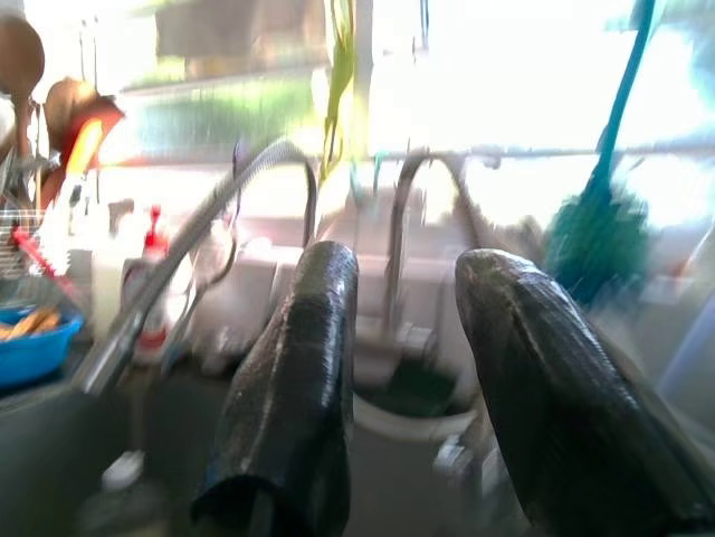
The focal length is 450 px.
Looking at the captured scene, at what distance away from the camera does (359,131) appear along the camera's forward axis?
487 millimetres

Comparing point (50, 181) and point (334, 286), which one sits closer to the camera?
point (334, 286)

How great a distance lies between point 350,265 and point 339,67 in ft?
1.502

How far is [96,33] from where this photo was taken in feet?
2.323

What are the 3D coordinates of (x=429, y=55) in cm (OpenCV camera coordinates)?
(8.0, -22.3, 47.3)

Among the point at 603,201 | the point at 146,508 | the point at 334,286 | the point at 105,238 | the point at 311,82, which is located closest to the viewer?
the point at 334,286

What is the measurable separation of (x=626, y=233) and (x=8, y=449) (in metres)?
0.553

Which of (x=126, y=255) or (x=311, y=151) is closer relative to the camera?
(x=311, y=151)

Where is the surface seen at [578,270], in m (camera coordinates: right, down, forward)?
(0.132, 0.005, 0.259)

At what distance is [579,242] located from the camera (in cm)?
26.2

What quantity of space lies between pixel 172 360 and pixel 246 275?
0.133 meters

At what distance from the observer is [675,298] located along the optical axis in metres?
0.357

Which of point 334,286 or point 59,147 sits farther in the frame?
point 59,147

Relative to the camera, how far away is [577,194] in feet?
0.903

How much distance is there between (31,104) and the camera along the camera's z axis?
62.0cm

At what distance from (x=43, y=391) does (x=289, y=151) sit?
356mm

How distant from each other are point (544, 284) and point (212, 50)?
652 millimetres

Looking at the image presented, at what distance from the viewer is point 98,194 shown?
0.686m

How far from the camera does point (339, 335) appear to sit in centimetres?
6.4

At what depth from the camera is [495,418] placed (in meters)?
0.075

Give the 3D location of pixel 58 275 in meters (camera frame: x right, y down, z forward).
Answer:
(-0.421, 0.019, 0.622)

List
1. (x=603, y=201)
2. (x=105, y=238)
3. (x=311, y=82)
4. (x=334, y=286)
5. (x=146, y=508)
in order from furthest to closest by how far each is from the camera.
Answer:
(x=105, y=238) > (x=311, y=82) > (x=146, y=508) > (x=603, y=201) > (x=334, y=286)

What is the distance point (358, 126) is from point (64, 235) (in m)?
0.485
